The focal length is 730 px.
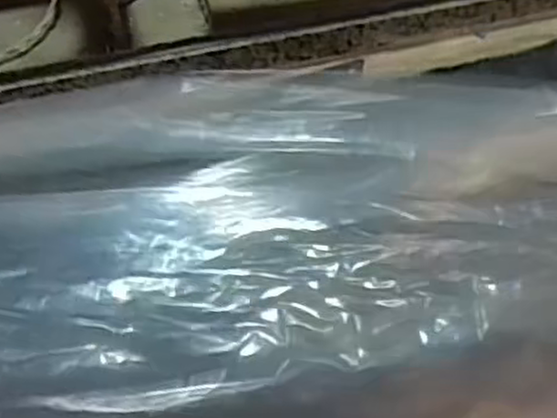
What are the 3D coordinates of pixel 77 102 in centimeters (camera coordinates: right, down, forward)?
(-12.6, -6.6, 46.1)

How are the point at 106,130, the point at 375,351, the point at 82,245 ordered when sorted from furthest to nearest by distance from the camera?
the point at 106,130 → the point at 82,245 → the point at 375,351

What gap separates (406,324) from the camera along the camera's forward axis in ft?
1.210

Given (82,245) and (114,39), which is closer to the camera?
(82,245)

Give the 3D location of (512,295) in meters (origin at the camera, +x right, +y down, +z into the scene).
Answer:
(0.121, 0.045, 0.378)

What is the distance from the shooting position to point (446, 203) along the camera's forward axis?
1.371 feet

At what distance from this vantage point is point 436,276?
15.18 inches

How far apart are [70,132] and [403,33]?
228 mm

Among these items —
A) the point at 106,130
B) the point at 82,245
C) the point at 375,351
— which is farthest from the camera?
the point at 106,130

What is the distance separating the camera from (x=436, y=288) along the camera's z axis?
38.1cm

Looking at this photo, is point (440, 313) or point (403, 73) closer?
point (440, 313)

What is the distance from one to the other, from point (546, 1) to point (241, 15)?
0.208 meters

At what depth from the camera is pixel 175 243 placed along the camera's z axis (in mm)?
411

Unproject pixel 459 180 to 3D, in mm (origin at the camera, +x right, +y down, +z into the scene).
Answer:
(105, -16, 430)

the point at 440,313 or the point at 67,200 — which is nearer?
the point at 440,313

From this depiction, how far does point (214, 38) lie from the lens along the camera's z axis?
48.0cm

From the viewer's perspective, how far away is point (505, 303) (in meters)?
0.376

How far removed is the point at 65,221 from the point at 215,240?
3.72 inches

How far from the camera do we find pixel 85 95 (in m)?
0.461

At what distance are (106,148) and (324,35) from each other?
0.525 feet

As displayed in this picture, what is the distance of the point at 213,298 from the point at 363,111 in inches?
6.42

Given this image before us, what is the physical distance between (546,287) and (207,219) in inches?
7.45

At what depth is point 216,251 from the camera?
1.336 ft
